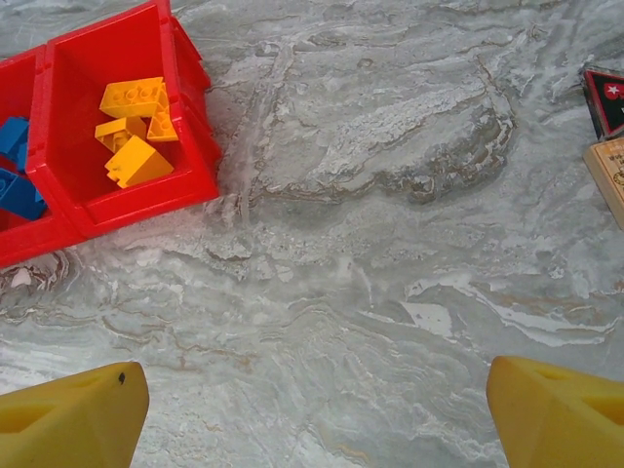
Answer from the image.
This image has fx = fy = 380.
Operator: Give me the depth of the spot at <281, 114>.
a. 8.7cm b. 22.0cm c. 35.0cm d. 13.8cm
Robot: c
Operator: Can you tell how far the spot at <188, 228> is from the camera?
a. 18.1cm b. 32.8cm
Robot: b
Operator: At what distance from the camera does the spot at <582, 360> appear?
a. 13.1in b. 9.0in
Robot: b
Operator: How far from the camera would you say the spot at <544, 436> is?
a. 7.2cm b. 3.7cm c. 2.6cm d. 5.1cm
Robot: a
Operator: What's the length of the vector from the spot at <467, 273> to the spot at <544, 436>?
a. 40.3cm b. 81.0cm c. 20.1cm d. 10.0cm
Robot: c
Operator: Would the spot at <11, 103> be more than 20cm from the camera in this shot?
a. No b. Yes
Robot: b
